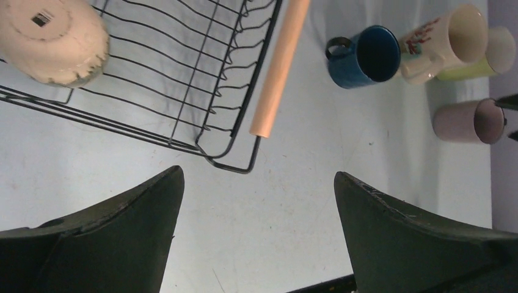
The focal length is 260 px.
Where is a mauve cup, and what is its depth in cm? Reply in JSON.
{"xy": [468, 121], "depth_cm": 49.8}
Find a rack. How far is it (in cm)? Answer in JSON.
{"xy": [168, 97], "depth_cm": 38.2}
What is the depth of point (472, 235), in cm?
6.1
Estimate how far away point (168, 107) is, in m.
0.387
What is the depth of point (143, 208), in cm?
10.1
